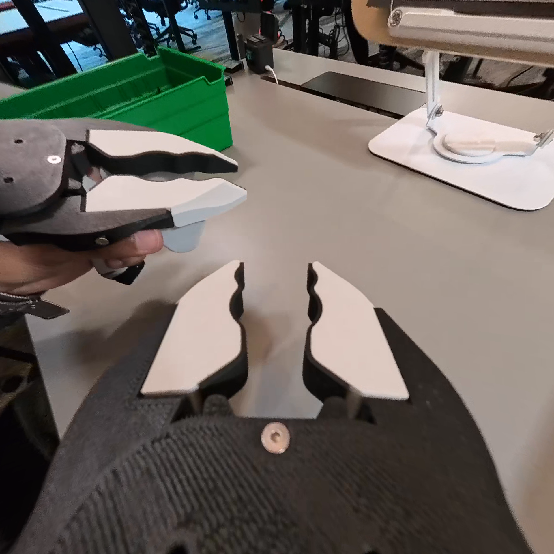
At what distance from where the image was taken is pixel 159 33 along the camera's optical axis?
357.2 cm

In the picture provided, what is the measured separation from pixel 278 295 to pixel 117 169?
0.522 ft

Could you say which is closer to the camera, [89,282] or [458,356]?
[458,356]

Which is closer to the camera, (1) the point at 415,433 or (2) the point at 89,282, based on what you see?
(1) the point at 415,433

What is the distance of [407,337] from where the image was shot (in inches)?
3.19

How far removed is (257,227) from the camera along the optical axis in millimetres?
287

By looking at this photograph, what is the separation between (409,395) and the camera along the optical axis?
6.3 cm

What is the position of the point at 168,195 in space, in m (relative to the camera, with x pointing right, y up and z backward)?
(-0.064, 0.048, -0.137)

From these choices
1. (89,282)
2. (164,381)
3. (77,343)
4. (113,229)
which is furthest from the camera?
(89,282)

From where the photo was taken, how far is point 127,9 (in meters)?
1.06

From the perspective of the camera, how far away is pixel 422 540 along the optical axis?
3.8cm

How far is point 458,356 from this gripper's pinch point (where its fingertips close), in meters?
0.17

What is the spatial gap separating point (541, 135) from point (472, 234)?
17.5 cm

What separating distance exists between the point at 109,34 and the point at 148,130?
64.2 cm

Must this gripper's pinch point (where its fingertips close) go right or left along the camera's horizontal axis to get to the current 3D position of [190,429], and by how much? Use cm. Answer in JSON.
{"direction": "left", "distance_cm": 1.9}

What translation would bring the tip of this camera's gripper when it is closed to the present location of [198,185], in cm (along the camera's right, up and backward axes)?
(-4.9, 5.0, 0.0)

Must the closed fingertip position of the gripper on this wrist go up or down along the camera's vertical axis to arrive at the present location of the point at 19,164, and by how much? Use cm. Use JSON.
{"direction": "up", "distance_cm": 5.1}

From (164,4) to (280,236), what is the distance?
458.6cm

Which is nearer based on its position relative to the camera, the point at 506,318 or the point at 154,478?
the point at 154,478

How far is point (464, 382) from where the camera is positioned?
6.91 inches

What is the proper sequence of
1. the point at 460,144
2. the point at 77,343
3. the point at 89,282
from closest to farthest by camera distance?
the point at 77,343 → the point at 89,282 → the point at 460,144

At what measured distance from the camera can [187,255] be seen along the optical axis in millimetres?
274

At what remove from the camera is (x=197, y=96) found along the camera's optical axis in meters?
0.31

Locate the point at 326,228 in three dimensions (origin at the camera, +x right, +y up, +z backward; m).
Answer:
(0.059, 0.058, -0.276)

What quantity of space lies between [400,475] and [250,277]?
21.4cm

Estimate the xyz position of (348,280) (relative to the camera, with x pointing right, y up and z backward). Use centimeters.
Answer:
(7.2, -0.4, -23.4)

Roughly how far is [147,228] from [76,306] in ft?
0.62
